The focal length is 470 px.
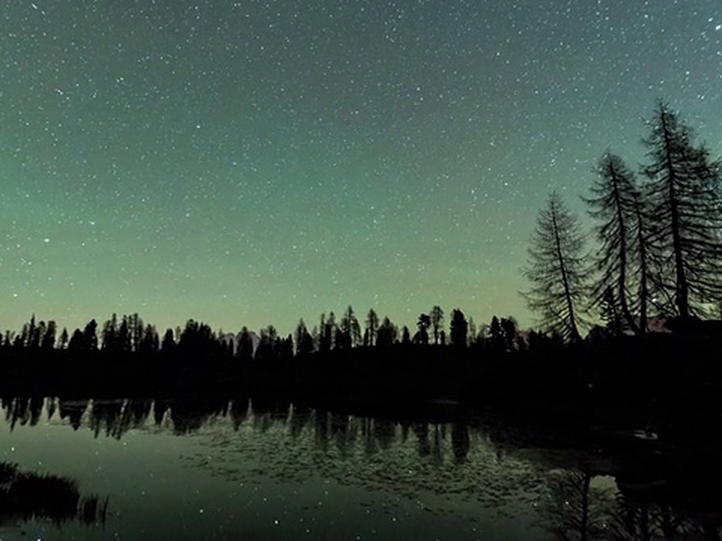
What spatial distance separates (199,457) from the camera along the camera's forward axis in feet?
66.0

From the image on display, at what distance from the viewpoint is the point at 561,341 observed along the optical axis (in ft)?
132

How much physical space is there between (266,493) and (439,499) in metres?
5.38

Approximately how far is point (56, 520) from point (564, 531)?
1247cm

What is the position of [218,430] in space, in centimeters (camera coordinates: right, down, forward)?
(-912, 1023, 2912)

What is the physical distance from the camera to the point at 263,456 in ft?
68.2

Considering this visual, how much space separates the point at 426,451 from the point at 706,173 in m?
23.5

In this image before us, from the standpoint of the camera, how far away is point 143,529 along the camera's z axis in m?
11.0

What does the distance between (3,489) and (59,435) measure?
13.5 m

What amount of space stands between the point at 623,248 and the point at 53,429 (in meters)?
38.8

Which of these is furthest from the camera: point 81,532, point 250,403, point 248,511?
point 250,403

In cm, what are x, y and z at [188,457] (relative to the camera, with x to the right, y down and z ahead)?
(-762, 826, 2003)

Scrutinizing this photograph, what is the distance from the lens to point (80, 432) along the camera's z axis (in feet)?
85.8

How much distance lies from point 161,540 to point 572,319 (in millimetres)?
33484

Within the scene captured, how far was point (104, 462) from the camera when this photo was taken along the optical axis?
18.6m

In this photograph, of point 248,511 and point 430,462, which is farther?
point 430,462

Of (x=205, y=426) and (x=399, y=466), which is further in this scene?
(x=205, y=426)

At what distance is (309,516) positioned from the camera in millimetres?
12694

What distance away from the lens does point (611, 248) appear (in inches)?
1345

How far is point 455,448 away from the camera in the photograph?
74.9 feet

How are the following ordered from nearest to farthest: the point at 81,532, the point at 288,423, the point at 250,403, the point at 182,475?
1. the point at 81,532
2. the point at 182,475
3. the point at 288,423
4. the point at 250,403

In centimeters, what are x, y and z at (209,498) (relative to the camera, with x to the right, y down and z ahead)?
(-466, 699, 1397)

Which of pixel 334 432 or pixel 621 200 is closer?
pixel 334 432
